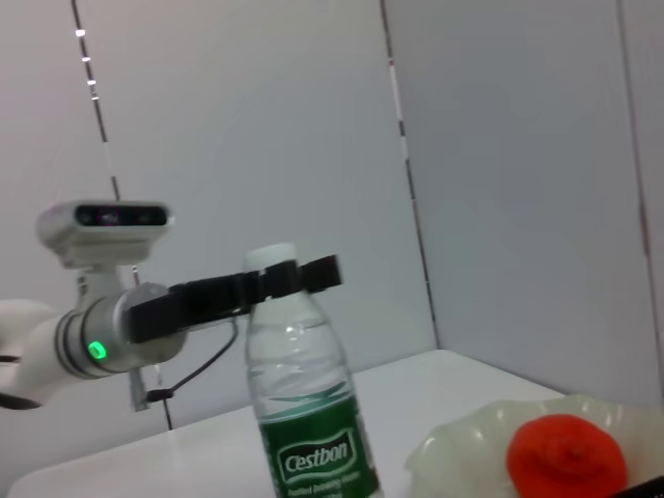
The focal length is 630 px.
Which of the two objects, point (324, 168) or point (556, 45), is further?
point (324, 168)

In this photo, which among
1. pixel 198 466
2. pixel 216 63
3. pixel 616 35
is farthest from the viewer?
pixel 216 63

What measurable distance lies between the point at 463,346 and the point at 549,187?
0.320 meters

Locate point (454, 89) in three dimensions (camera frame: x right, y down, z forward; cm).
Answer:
(14.4, -19.9, 78.2)

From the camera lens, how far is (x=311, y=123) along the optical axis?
0.876m

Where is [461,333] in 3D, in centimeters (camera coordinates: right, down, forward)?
(17.6, 12.0, 90.5)

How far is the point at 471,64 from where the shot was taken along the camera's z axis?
2.425ft

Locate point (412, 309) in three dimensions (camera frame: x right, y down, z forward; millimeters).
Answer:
(112, 90, 954)

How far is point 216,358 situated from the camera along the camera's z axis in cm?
85.2

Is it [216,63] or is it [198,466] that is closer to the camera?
[198,466]

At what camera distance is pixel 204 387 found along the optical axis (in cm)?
86.4

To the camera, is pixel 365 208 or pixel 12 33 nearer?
pixel 12 33

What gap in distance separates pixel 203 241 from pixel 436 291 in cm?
35.0

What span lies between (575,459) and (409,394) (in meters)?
0.350

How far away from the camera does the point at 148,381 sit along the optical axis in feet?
2.762

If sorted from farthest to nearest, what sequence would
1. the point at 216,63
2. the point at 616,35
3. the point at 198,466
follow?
1. the point at 216,63
2. the point at 198,466
3. the point at 616,35

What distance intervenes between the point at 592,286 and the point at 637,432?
0.172 m

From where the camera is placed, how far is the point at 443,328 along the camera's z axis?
0.951 metres

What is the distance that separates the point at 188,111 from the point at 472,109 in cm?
36.2

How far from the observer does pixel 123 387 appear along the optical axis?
32.58 inches

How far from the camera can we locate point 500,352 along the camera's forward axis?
32.42 inches

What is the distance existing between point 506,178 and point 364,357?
1.161 feet

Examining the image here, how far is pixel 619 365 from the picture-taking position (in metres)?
0.631
